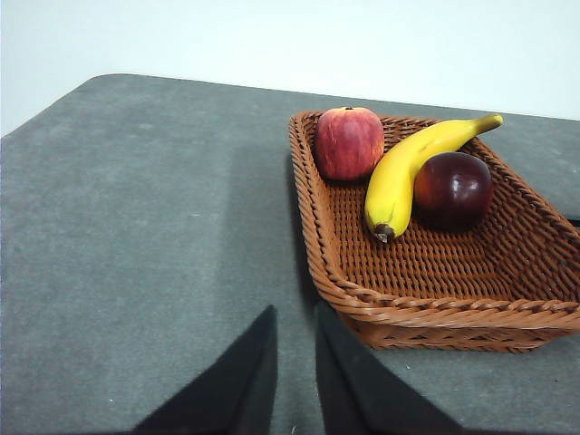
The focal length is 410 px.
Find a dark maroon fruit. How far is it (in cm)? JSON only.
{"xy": [453, 188], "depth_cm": 33.4}
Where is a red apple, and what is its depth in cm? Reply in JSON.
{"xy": [349, 141], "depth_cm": 37.8}
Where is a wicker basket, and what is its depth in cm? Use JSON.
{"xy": [435, 273], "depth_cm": 31.5}
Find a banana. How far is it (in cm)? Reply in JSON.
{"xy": [412, 167], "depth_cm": 37.2}
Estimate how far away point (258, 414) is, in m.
0.093
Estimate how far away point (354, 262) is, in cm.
31.4
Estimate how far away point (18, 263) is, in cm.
28.8
